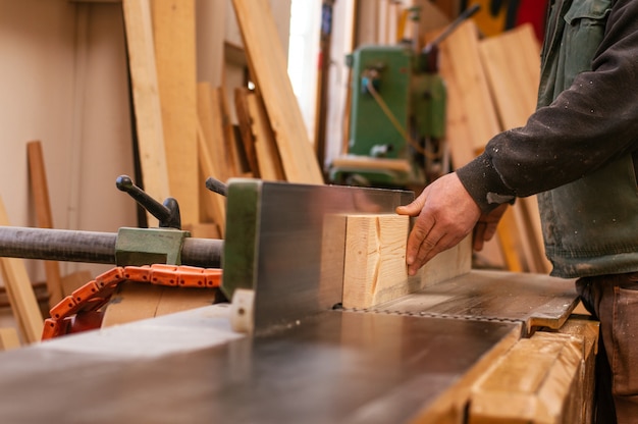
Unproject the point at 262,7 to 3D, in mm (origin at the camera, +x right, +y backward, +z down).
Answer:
(-239, -3041, -862)

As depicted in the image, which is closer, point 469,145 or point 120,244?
point 120,244

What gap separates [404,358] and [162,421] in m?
0.37

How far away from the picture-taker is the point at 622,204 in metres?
1.57

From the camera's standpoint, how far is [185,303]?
1330 mm

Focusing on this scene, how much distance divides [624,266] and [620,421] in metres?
0.35

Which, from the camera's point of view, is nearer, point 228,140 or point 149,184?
point 149,184

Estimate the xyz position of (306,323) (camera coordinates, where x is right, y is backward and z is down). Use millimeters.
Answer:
(-20, -1133, 175)

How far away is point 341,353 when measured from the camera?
0.93 meters

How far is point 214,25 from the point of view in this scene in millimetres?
3162

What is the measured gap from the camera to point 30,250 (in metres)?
1.46

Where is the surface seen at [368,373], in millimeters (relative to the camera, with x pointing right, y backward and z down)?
(57, -828, 186)

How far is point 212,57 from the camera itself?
10.4 ft

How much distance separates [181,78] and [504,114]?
268cm

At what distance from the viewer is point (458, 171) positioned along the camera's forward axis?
1.51 m

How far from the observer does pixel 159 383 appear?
2.44 feet

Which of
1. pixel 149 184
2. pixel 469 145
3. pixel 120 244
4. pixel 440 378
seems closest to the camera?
pixel 440 378

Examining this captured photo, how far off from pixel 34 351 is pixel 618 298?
1.24 metres

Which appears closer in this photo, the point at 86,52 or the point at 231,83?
the point at 86,52

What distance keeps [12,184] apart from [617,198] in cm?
196

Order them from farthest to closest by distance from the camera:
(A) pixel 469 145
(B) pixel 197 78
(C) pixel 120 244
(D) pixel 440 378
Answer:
(A) pixel 469 145, (B) pixel 197 78, (C) pixel 120 244, (D) pixel 440 378

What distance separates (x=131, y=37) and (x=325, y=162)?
9.18 feet

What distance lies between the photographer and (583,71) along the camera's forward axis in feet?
5.12
